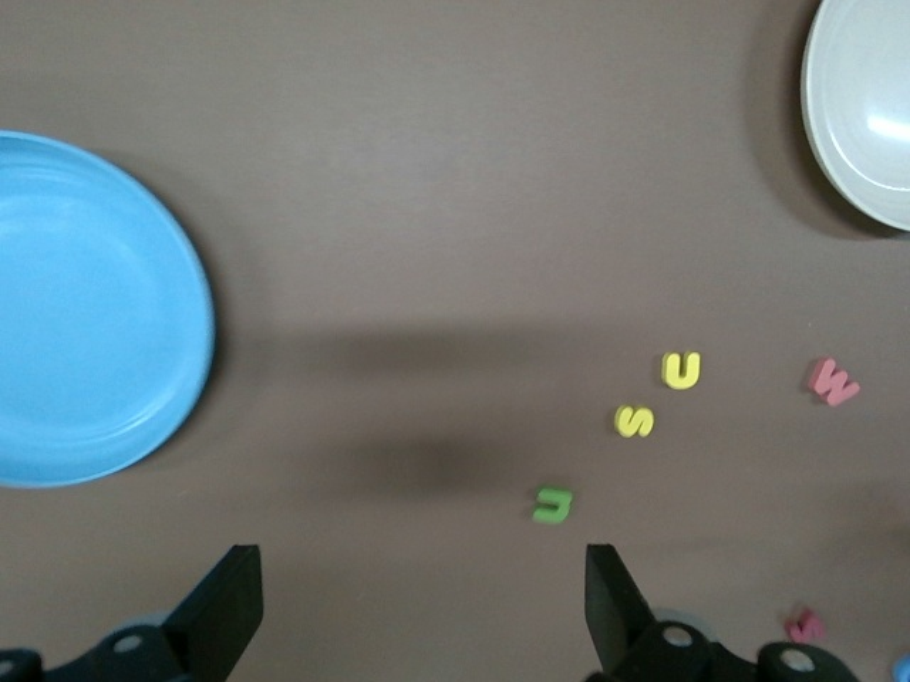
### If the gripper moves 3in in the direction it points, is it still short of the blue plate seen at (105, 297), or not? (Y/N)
Y

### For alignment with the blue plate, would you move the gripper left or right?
left

